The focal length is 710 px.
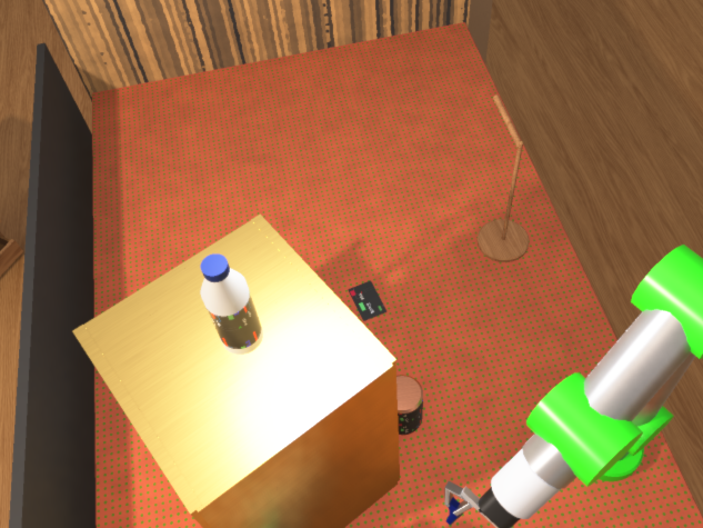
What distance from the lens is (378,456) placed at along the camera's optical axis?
1090mm

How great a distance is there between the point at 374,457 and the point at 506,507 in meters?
0.265

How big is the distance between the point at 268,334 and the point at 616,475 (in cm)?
69.7

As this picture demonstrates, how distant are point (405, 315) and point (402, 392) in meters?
0.249

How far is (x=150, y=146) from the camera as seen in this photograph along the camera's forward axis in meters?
1.797

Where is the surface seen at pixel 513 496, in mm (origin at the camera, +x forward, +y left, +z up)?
(862, -198, -283)

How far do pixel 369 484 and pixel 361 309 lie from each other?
420mm

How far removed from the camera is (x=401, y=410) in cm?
123.5

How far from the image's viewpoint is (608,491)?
1239 millimetres

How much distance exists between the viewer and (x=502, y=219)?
157.5cm

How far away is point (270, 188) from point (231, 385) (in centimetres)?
87.2

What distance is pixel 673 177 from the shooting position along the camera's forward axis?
2424mm

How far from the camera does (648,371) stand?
799 millimetres

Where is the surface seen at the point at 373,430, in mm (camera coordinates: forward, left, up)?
(999, -31, -234)

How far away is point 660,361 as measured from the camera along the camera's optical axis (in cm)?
79.7

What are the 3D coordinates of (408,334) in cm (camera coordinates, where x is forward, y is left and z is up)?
(144.4, -11.5, -14.2)

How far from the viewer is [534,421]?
844 mm

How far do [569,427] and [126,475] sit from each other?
2.821ft
